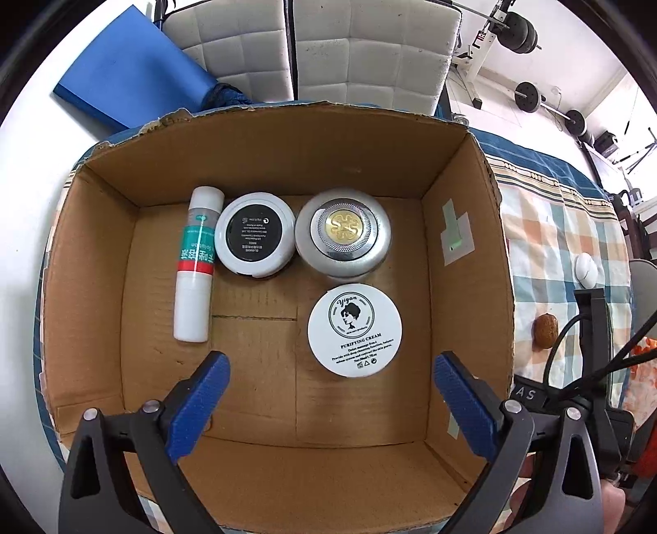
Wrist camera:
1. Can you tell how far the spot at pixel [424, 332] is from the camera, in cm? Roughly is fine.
Maybe 21 cm.
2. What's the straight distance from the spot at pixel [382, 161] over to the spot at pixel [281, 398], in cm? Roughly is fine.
They're about 22 cm apart.
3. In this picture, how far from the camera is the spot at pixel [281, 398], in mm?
Maybe 201 mm.
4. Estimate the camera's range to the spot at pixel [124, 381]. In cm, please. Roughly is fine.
Maybe 19 cm.
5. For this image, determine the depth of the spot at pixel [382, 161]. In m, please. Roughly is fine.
About 0.18 m.
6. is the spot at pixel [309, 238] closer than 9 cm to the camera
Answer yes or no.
No
